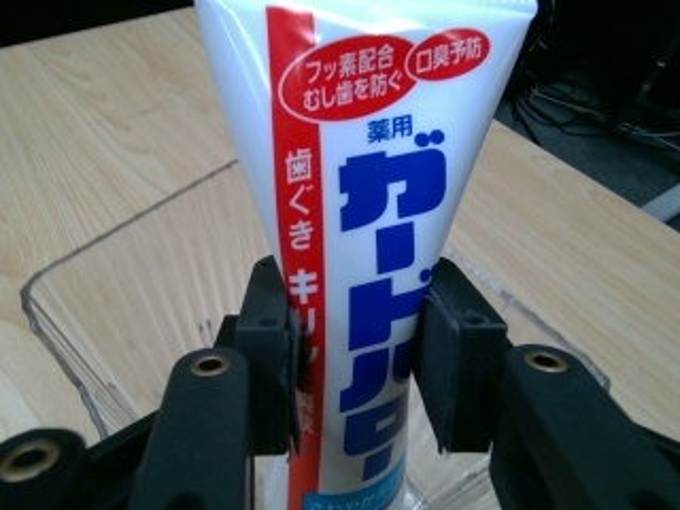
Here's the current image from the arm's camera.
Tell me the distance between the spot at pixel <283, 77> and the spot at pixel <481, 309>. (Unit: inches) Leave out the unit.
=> 1.9
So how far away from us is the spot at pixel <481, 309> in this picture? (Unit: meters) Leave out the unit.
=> 0.078
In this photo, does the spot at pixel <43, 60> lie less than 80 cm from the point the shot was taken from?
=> yes
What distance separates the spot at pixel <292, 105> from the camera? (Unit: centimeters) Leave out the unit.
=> 6.4
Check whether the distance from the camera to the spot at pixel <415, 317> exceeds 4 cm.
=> yes
